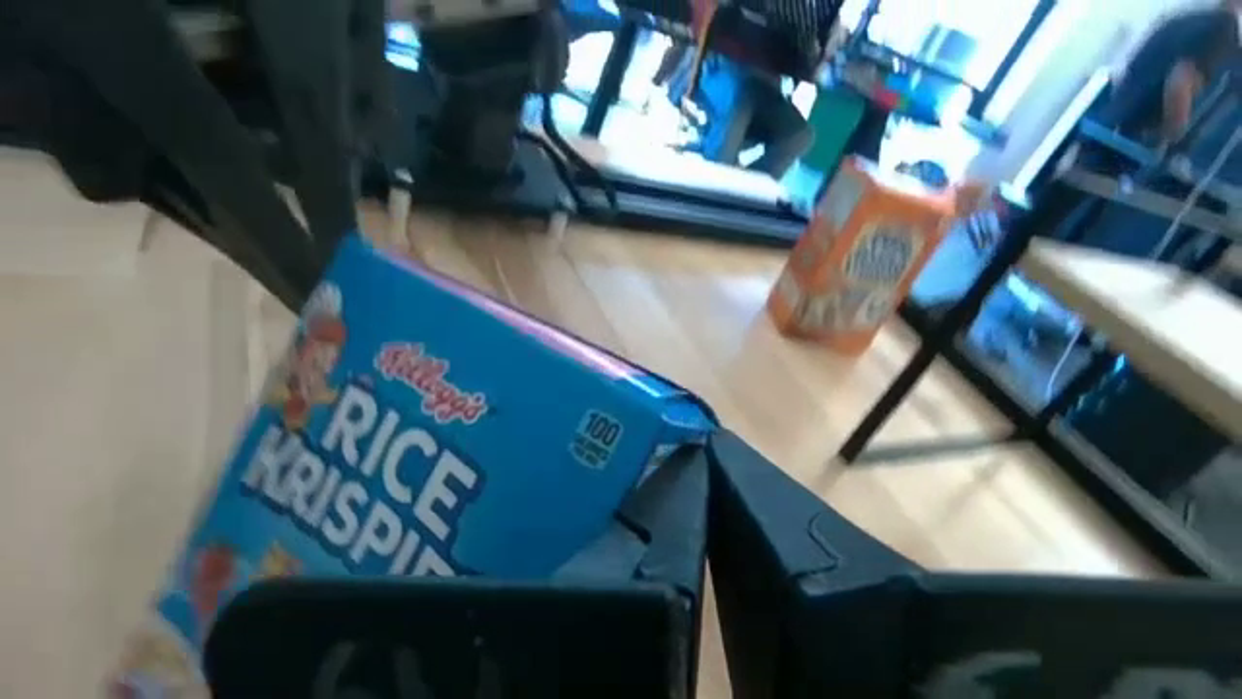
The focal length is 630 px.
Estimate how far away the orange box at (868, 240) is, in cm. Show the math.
True size ≈ 12.4 cm
Opposite edges: (813, 339), (906, 175)
Apparent size = √((906 − 813)² + (339 − 175)²) = 189 px
Depth = focal length × true size ÷ apparent size = 630 × 12.4 ÷ 189 = 41.3 cm
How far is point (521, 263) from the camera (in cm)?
39.3
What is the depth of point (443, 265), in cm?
36.0
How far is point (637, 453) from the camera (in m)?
0.088
